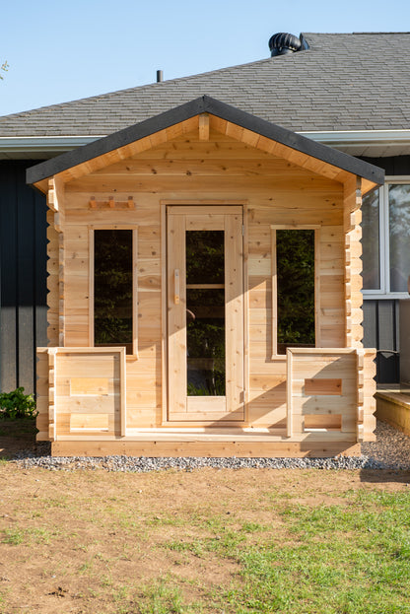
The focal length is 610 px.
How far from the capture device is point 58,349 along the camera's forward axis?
5391 millimetres

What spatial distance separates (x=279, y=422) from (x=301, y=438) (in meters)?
0.58

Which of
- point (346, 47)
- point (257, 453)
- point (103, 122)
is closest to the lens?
point (257, 453)

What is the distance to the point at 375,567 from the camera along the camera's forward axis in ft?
10.4

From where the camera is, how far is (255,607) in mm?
2740

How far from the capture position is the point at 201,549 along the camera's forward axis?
3449 millimetres

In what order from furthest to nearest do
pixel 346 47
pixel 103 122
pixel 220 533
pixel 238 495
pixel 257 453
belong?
pixel 346 47, pixel 103 122, pixel 257 453, pixel 238 495, pixel 220 533

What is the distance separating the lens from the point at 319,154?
5203 mm

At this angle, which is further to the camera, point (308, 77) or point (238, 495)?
point (308, 77)

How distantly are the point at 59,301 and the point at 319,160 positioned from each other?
8.89 feet

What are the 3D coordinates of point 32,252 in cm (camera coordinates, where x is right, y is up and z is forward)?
(-221, 69, 784)

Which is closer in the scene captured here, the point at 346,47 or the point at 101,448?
the point at 101,448

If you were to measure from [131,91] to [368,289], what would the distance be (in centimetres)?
457

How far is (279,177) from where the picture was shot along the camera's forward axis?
596 cm

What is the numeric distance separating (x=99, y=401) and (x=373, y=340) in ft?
12.6

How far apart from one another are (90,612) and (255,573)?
2.80 feet

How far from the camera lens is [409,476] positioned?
4988 millimetres

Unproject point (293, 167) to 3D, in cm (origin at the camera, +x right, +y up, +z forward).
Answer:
(85, 135, 594)

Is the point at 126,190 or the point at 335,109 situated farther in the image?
the point at 335,109

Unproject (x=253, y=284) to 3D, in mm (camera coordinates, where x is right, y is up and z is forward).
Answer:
(473, 220, 5945)

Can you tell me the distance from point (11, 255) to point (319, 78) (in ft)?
17.0

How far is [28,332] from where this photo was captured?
782 cm

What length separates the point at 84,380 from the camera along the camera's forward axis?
225 inches
